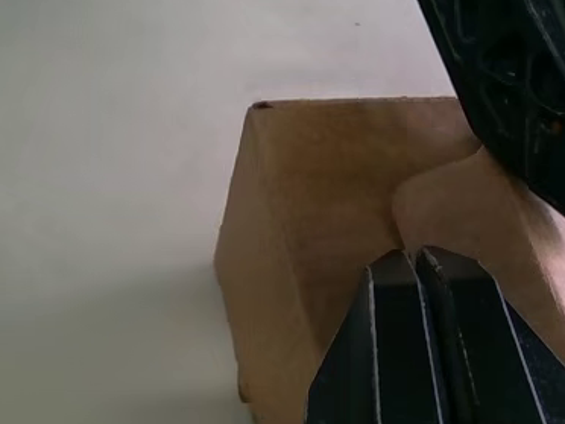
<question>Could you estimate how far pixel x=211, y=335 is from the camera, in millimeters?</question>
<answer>147 millimeters.</answer>
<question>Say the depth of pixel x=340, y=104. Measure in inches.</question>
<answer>4.7 inches.</answer>
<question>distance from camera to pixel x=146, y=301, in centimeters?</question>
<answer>15.0 centimeters.</answer>
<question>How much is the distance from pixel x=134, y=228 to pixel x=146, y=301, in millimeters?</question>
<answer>21 millimeters.</answer>
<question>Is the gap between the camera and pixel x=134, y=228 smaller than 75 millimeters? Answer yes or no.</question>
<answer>No.</answer>
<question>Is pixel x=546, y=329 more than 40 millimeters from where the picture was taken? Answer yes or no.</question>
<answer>Yes.</answer>
